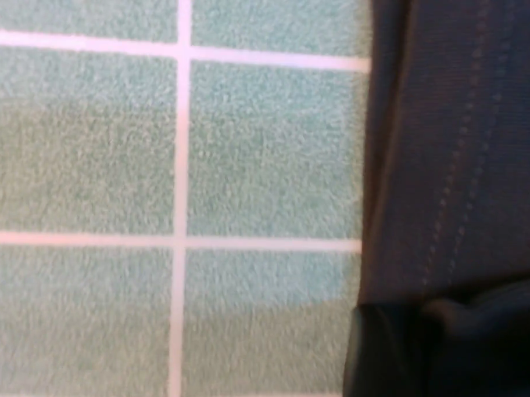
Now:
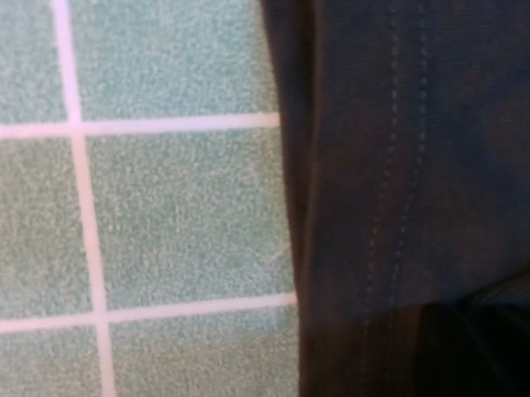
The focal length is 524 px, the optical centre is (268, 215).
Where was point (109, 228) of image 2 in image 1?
[199, 154]
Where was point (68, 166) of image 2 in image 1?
[171, 88]
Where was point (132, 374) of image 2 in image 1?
[199, 303]
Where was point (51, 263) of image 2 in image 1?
[141, 181]
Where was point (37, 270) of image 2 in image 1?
[127, 187]
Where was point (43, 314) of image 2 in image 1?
[125, 231]
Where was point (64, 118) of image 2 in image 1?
[174, 39]
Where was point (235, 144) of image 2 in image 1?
[327, 85]
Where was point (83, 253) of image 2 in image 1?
[172, 176]
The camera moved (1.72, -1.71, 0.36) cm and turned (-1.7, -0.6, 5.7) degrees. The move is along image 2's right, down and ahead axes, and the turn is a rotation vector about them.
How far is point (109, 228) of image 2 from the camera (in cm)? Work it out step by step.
Same point in image 1: (199, 154)
Lens distortion: small
With the camera's turn undone = (199, 154) rotated by (1.7, 0.6, -5.7) degrees = (198, 145)
Disparity in x = 198 - 109 = 89 px
Pixels from centre = 198 - 268 = -70 px
Depth = (focal length * move right - pixels from centre * move ahead) / disparity = (524 * 1.72 - (-70) * 0.36) / 89 = (901.28 - (-25.2)) / 89 = 926.48 / 89 = 10.4 cm
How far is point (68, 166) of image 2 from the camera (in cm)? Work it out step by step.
Same point in image 1: (171, 88)
Lens distortion: small
With the camera's turn undone = (171, 88) rotated by (1.7, 0.6, -5.7) degrees = (163, 82)
Disparity in x = 163 - 68 = 95 px
Pixels from centre = 163 - 268 = -105 px
Depth = (focal length * move right - pixels from centre * move ahead) / disparity = (524 * 1.72 - (-105) * 0.36) / 95 = (901.28 - (-37.8)) / 95 = 939.08 / 95 = 9.9 cm
